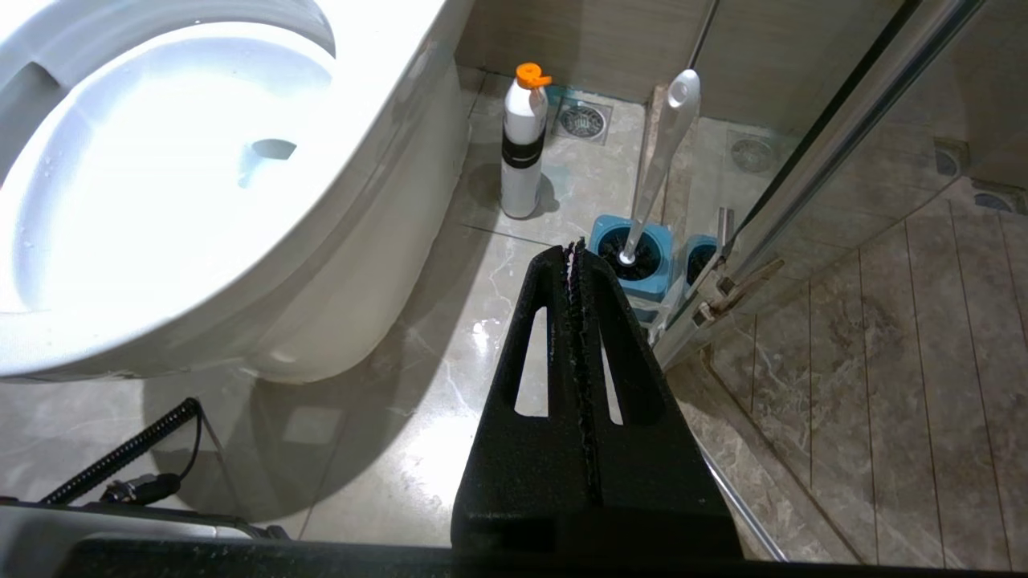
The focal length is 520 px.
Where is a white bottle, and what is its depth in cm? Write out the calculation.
Pixel: (526, 105)
Endpoints: (503, 138), (543, 142)
Size in pixels = √((543 - 503)² + (142 - 138)²) = 40 px
Actual size ≈ 5.5 cm
Distance = focal length · actual size / size in pixels = 520 · 5.5 / 40 = 71.5 cm
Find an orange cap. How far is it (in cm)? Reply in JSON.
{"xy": [530, 73], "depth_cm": 64.7}
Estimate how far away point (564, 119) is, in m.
0.953
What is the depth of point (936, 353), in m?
0.739
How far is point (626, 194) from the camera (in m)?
0.877
